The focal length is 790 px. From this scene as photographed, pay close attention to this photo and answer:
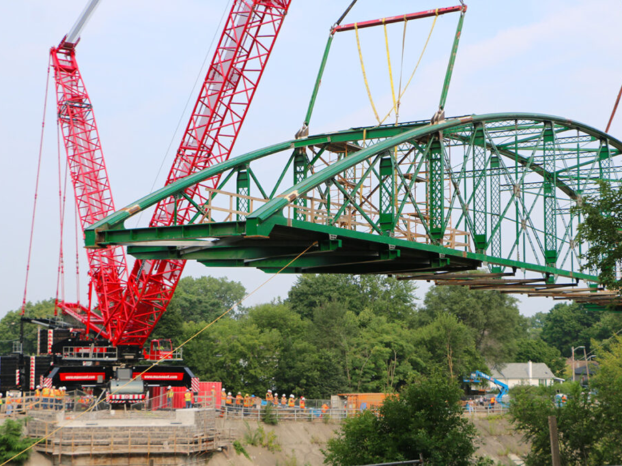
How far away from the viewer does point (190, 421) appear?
4102 centimetres

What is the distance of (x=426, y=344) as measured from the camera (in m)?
75.8

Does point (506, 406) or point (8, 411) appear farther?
point (506, 406)

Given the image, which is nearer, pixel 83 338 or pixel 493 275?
pixel 493 275

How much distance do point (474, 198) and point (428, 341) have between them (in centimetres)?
4921

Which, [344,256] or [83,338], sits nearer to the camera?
[344,256]

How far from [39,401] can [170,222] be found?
14528 millimetres

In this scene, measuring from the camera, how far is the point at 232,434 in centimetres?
4480

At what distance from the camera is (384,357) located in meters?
70.1

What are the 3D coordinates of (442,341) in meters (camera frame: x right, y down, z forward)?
(12.63, 10.46, 75.42)

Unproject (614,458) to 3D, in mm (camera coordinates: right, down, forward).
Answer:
(12994, 9688, 33440)

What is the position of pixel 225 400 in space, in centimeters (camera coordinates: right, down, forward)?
(-559, 1100, 5151)

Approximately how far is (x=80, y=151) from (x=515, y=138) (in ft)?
132

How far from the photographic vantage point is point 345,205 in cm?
2158

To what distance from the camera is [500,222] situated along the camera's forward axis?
2906 centimetres

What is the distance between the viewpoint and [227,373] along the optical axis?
64.2m

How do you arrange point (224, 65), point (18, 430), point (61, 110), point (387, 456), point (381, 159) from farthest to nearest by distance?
1. point (61, 110)
2. point (224, 65)
3. point (18, 430)
4. point (387, 456)
5. point (381, 159)

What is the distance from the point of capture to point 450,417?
29.8 metres

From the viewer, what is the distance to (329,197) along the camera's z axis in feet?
72.0

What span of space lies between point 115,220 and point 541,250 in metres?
18.7

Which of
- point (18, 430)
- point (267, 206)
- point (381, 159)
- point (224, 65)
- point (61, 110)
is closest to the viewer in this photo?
point (267, 206)

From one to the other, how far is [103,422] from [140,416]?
347cm

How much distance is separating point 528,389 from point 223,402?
838 inches
